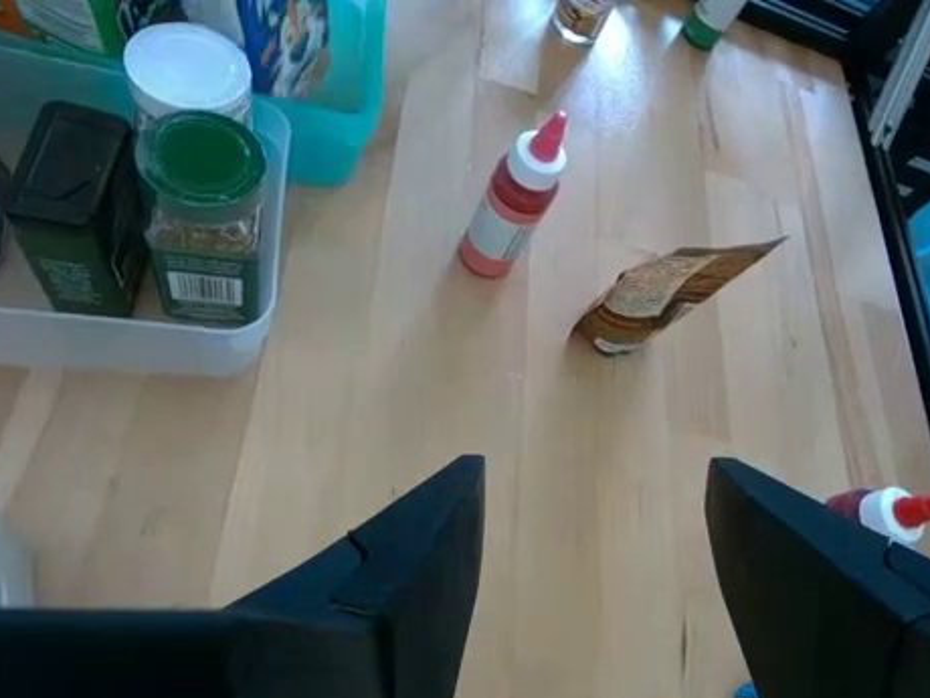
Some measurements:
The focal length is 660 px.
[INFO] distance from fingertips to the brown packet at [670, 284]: 257 mm
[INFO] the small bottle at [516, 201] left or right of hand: Left
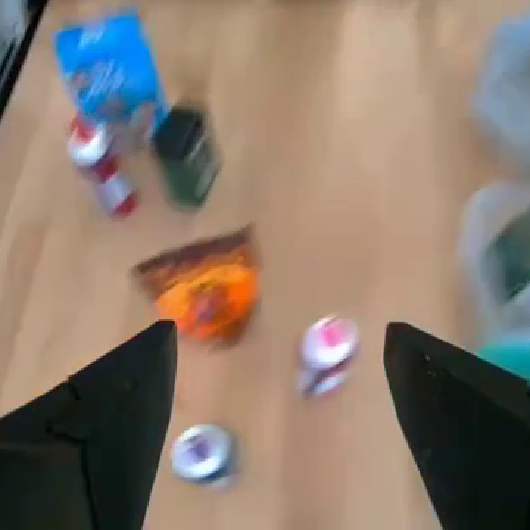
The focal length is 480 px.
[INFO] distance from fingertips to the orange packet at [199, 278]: 220 mm
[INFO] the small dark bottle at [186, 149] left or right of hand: Left
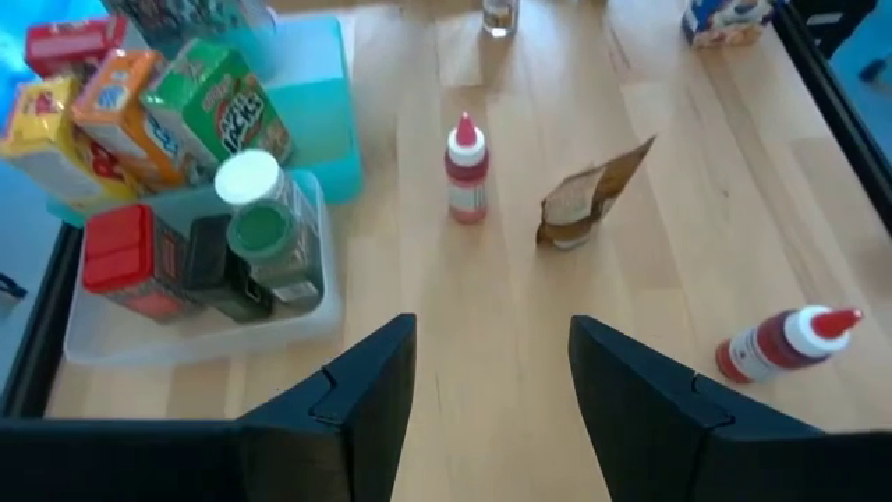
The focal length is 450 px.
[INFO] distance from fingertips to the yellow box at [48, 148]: 360 mm
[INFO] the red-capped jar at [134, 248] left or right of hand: Left
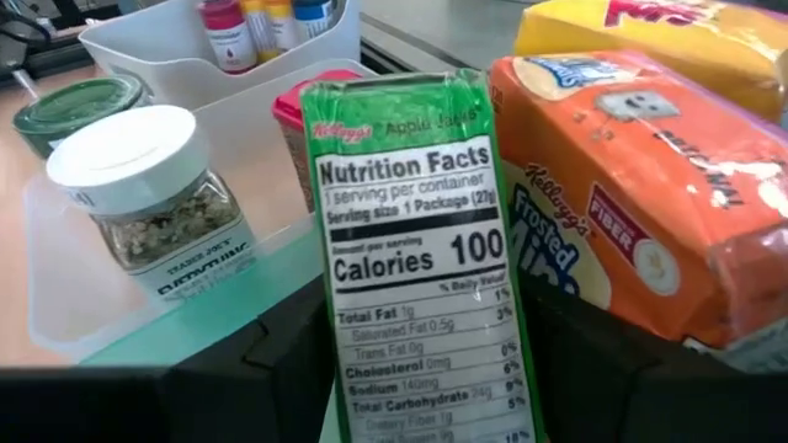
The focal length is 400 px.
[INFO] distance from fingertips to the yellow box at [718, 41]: 93 mm
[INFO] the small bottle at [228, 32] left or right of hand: Left
